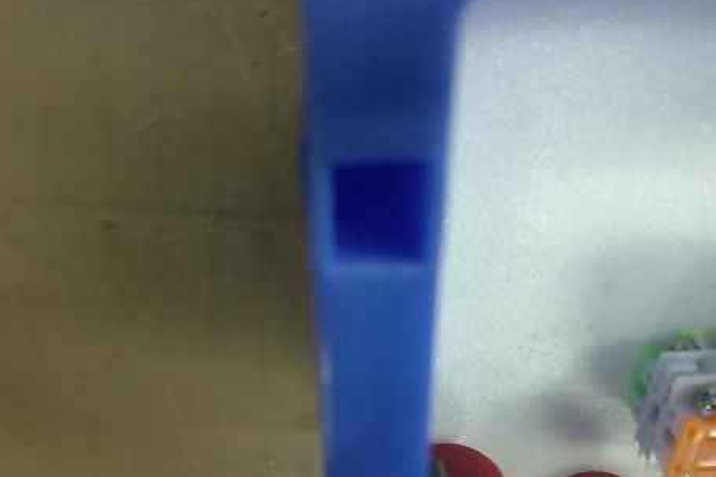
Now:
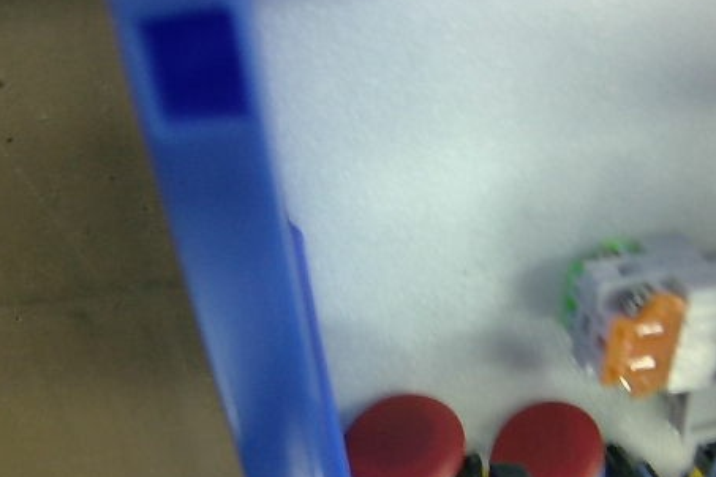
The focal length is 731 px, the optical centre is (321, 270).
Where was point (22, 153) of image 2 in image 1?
[262, 79]
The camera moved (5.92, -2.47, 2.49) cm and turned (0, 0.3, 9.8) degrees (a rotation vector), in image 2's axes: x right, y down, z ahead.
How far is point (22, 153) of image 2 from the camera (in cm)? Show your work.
Same point in image 1: (262, 79)
Lens distortion: small
Corrected for the turn = (262, 79) rotated by (0, -0.3, -9.8) degrees = (226, 92)
Parallax in x = 226 - 22 = 204 px
Pixels from centre = 226 - 321 = -95 px
Depth = (focal length × move right - pixels from centre × move ahead) / parallax = (731 × 5.92 - (-95) × 2.49) / 204 = (4327.52 - (-236.55)) / 204 = 4564.07 / 204 = 22.4 cm
